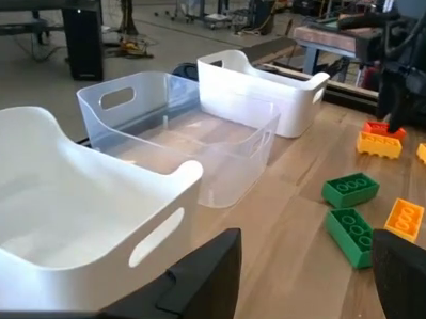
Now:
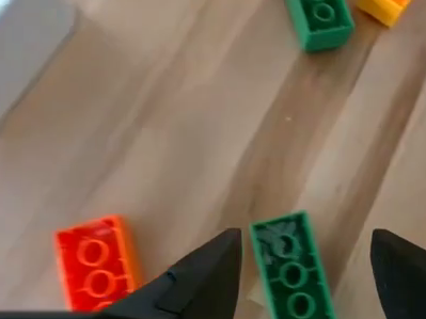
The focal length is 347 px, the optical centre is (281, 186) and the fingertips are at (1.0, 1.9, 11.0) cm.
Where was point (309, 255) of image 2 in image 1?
out of view
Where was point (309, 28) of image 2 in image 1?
[356, 252]
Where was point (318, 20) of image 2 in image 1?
[363, 245]
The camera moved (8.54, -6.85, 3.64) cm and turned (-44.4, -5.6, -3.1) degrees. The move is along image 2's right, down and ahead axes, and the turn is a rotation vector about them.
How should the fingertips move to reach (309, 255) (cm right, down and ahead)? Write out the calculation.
In image 1: out of view, so can't triangulate
Estimated depth ~ 19.0 cm
Right of the camera = (x - centre x) * depth / focal length = (309 - 281) * 19.0 / 347 = 1.5 cm
Down from the camera = (y - centre y) * depth / focal length = (255 - 186) * 19.0 / 347 = 3.8 cm
Offset = (right, down, depth) - fingertips = (1.5, 3.8, 19.0) - (1.0, 1.9, 11.0) = (0.5, 1.9, 8.0) cm
Would closing now pinch that exact spot? no
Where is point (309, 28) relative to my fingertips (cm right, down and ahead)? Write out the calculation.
In image 1: (356, 252)
Lens distortion: small
Corrected for the turn = (356, 252) rotated by (44.4, 5.6, 3.1) degrees = (415, -41)
Parallax in x = 415 - 309 = 106 px
Pixels from centre = 415 - 281 = 134 px
Depth = (focal length * move right - pixels from centre * move ahead) / parallax = (347 * 8.54 - 134 * 3.64) / 106 = (2963.38 - 487.76) / 106 = 2475.62 / 106 = 23.4 cm
Right of the camera = (x - centre x) * depth / focal length = (309 - 281) * 23.4 / 347 = 1.9 cm
Down from the camera = (y - centre y) * depth / focal length = (28 - 186) * 23.4 / 347 = -10.7 cm
Offset = (right, down, depth) - fingertips = (1.9, -10.7, 23.4) - (1.0, 1.9, 11.0) = (0.9, -12.6, 12.4) cm
Would closing now pinch that exact spot? no
